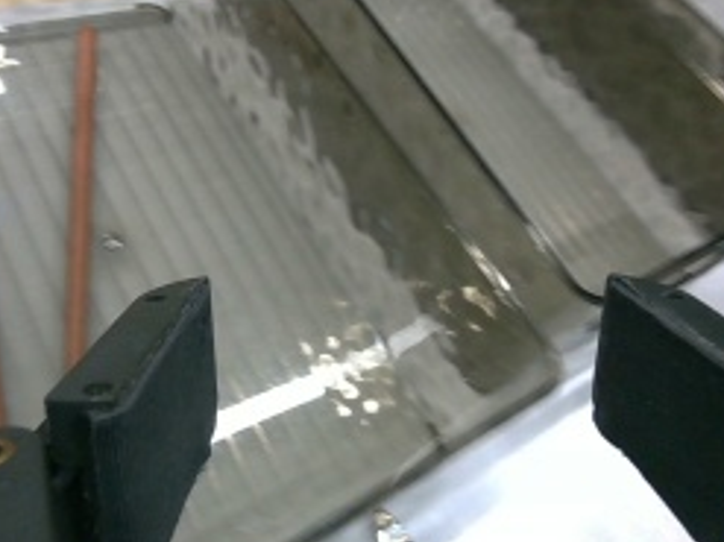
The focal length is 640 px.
The distance between the lens and pixel column 672, row 10 is 0.320 meters.
In the comparison between pixel column 356, row 353 and pixel column 24, row 449, the closer to the camera is pixel column 24, row 449.
Out of pixel column 502, row 361 and pixel column 233, row 115, closest to the camera is pixel column 502, row 361.
